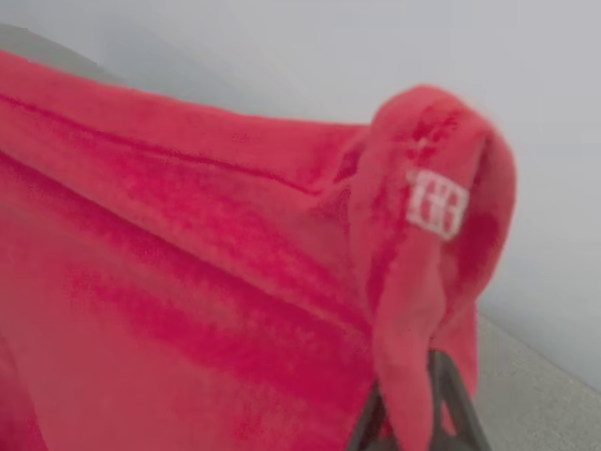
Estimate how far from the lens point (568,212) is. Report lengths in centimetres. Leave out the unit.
42.1
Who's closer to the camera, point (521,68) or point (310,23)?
point (521,68)
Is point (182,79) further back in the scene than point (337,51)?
Yes.
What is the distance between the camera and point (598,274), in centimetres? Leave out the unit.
44.2
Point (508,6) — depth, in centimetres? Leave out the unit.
34.7
